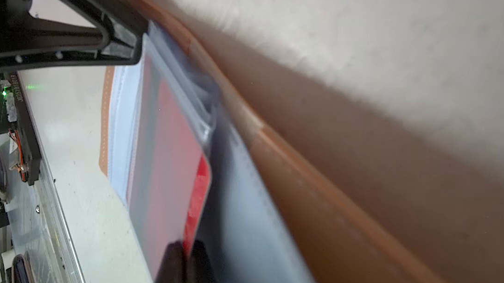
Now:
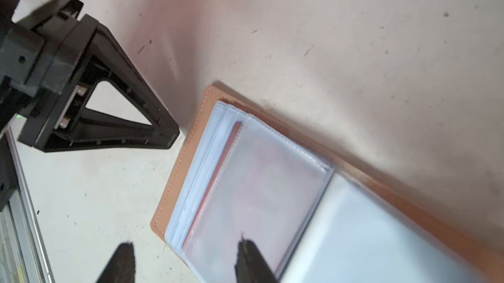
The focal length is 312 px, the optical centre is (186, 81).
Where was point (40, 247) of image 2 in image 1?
[61, 214]
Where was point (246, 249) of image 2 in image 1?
on the gripper
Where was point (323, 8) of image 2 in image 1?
out of view
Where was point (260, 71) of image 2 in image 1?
out of view
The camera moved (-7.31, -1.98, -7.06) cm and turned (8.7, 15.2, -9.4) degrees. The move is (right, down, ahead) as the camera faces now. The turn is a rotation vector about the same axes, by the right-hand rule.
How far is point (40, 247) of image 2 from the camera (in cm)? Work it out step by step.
In image 1: (61, 214)
Lens distortion: small, but non-square pixels can throw off triangulation
Depth by eye ~ 31.6 cm
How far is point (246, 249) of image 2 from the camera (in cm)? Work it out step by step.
In image 1: it moves with the camera, so can't triangulate
Depth by eye ~ 8.6 cm
